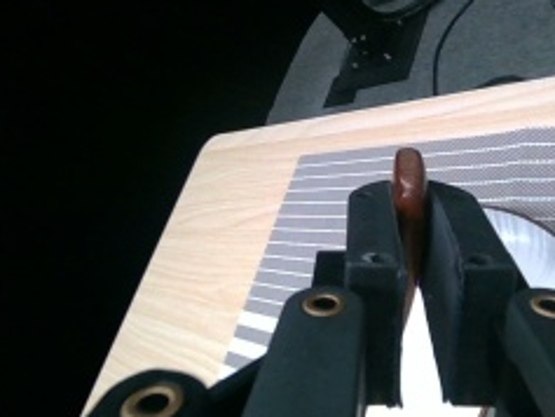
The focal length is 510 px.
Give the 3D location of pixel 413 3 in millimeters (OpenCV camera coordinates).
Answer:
(418, -635, 1505)

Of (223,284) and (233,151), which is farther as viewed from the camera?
(233,151)

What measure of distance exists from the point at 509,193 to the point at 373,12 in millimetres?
1333

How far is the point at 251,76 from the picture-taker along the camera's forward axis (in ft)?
4.580

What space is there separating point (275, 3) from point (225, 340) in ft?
4.064

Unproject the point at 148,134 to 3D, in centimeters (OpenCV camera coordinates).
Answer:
(-27.8, -16.4, 116.8)

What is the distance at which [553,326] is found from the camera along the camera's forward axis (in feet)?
0.199

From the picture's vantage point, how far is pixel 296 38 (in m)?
1.520

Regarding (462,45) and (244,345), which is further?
(462,45)

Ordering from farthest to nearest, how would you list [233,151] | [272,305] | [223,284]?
[233,151], [223,284], [272,305]

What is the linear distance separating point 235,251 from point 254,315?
0.080m

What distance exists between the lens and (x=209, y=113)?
129.1 centimetres

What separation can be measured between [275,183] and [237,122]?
89.5 cm

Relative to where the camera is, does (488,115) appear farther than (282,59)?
No

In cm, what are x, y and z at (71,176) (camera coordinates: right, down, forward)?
(-39.1, -6.3, 104.7)

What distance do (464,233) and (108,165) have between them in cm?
109.0

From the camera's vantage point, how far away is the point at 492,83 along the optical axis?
3.884 feet

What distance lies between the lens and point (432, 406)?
26.7 centimetres

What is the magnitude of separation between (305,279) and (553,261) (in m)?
0.200

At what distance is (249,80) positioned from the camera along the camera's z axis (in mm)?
1386

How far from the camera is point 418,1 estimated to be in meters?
1.499

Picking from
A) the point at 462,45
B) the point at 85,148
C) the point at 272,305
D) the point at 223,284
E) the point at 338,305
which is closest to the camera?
the point at 338,305

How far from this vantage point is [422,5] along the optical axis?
1473 millimetres
